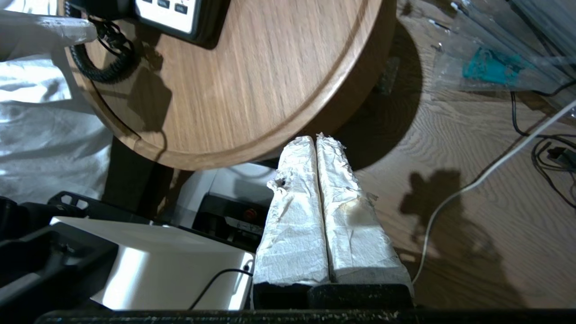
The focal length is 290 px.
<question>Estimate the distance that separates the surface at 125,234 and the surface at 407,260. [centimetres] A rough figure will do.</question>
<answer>Around 74 centimetres, point to point.</answer>
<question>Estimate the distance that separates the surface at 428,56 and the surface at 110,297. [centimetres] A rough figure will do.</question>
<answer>Around 80 centimetres, point to point.</answer>
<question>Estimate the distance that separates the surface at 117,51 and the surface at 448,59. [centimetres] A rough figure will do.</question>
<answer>Around 59 centimetres, point to point.</answer>
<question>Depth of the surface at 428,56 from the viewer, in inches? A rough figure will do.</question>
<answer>Around 29 inches.</answer>
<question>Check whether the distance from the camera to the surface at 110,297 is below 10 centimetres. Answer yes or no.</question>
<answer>no</answer>
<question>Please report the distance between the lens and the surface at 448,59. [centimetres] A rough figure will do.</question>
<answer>That's 60 centimetres.</answer>
